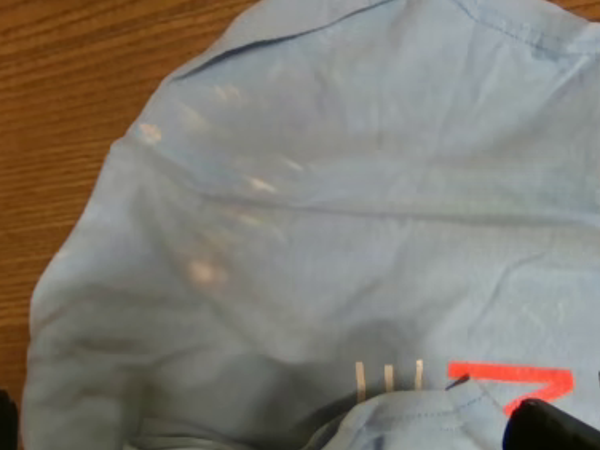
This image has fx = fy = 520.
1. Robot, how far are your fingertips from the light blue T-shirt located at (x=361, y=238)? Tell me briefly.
About 0.152 m straight-line.
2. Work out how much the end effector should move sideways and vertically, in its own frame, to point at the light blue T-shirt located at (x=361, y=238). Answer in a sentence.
The gripper should go 0.044 m to the right and 0.034 m down.
